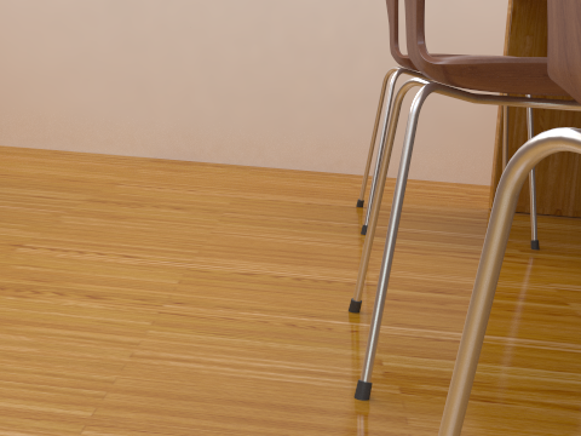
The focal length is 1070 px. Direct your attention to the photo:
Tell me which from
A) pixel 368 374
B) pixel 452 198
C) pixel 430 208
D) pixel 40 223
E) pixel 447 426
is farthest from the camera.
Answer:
pixel 452 198

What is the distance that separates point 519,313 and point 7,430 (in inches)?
37.3

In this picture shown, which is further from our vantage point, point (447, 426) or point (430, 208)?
point (430, 208)

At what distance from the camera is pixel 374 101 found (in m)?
3.43

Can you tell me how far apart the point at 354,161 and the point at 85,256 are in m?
1.69

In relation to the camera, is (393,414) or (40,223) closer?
(393,414)

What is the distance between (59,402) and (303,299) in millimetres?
628

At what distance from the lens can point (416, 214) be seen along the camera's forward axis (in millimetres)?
2707

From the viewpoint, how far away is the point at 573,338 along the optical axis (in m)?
1.62

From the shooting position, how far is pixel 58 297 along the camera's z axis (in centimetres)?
158

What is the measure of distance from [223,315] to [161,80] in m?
1.99

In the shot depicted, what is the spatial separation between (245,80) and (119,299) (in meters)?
1.92

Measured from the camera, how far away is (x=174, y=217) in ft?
7.79

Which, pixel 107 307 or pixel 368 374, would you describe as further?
pixel 107 307

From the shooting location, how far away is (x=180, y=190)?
279cm

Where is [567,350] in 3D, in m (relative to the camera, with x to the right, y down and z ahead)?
(0.38, 0.18, 1.55)

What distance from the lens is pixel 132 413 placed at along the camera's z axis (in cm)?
113

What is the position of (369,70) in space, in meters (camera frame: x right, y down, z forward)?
(0.25, -0.47, 3.41)

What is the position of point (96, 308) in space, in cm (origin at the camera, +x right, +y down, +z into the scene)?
(-28, 13, 154)

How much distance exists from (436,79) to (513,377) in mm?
388

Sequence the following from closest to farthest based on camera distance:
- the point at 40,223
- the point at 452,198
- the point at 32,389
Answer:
1. the point at 32,389
2. the point at 40,223
3. the point at 452,198

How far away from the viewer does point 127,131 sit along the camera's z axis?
3473 mm

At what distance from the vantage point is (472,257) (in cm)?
220
